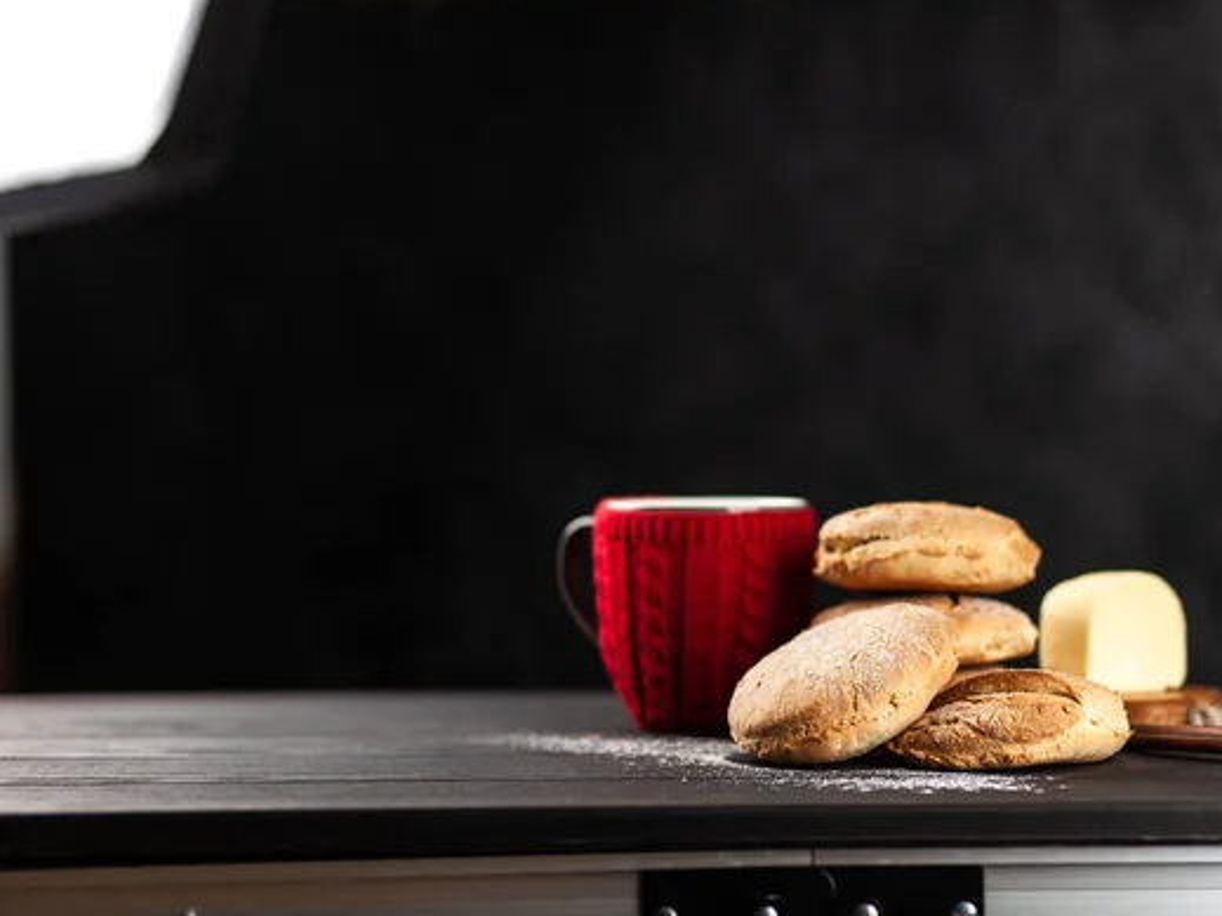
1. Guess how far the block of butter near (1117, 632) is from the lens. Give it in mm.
1132
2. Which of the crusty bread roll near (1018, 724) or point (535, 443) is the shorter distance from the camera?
crusty bread roll near (1018, 724)
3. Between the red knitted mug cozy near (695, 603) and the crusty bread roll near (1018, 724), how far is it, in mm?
172
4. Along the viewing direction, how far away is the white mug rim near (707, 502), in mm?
1141
